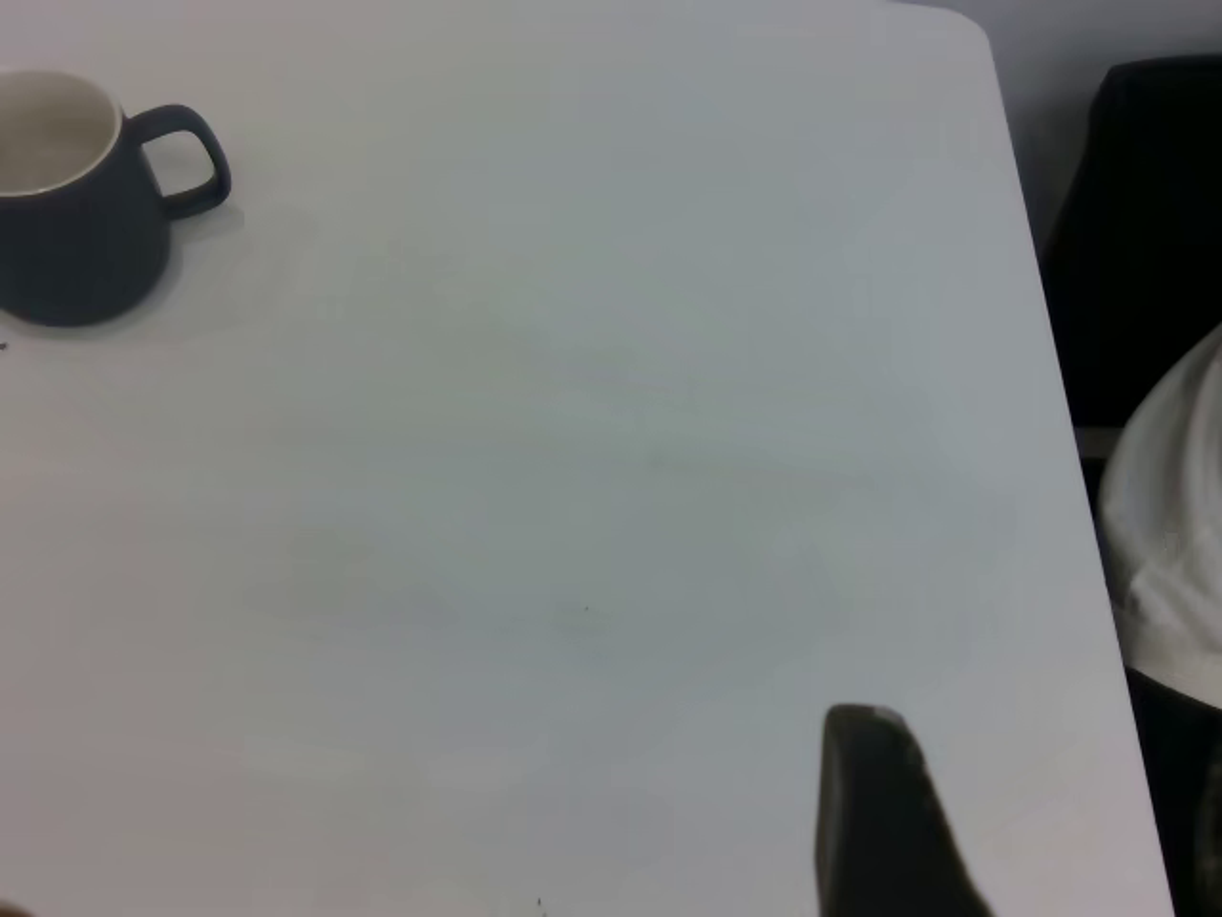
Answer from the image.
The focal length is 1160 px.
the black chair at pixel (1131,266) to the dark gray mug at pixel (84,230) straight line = 70.5 centimeters.
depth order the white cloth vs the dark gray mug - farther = The white cloth.
